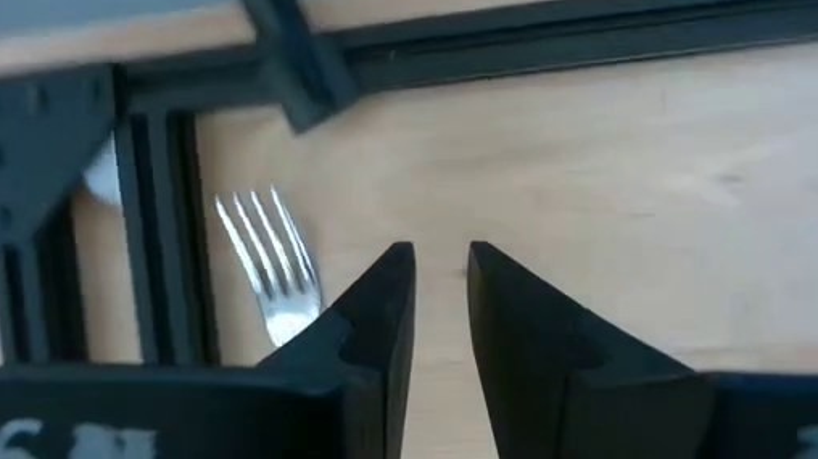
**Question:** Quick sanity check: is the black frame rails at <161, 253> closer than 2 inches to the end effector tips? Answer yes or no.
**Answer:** no

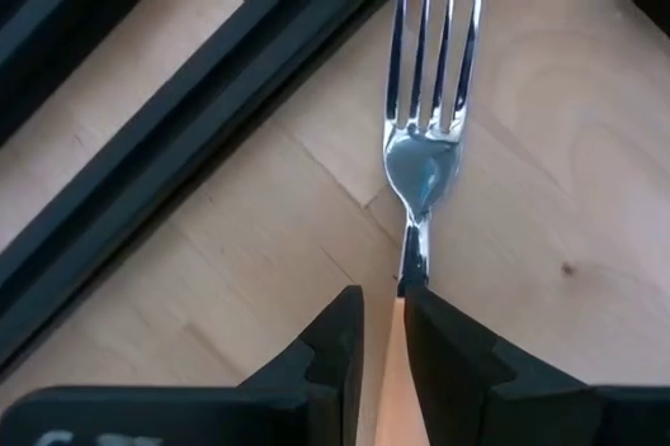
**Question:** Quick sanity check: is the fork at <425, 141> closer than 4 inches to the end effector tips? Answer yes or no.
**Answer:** yes

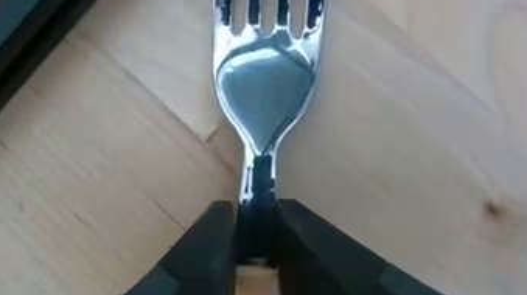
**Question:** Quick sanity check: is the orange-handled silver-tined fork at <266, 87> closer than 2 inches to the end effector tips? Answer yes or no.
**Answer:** yes

